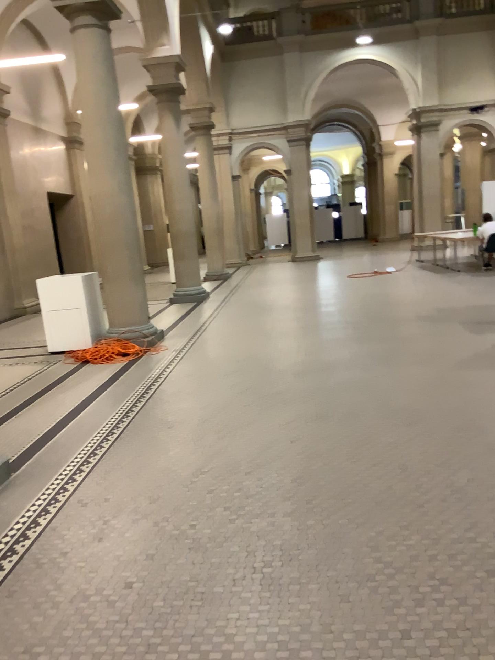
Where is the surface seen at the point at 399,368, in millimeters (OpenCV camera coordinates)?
(1399, 419, 4996)

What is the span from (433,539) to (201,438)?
181cm

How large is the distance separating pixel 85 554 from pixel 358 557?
126cm

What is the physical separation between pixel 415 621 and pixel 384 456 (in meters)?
1.38

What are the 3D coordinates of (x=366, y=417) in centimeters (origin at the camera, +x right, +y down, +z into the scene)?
(86, 68, 394)

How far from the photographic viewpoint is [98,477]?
11.0 ft

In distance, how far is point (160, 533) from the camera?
2.69 m

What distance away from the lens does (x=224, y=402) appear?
4.54m

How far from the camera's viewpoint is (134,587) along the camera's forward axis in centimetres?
231

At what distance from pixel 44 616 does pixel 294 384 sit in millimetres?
2998

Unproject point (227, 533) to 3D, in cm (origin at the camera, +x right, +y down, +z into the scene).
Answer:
(-9, 102, 264)

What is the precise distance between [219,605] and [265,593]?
0.19m

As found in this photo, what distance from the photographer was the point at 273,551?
8.08 feet

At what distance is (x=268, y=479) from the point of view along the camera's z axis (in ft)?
10.3

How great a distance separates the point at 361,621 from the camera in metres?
2.00

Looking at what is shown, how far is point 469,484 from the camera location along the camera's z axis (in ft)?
9.46

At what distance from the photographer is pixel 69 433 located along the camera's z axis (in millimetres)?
4137
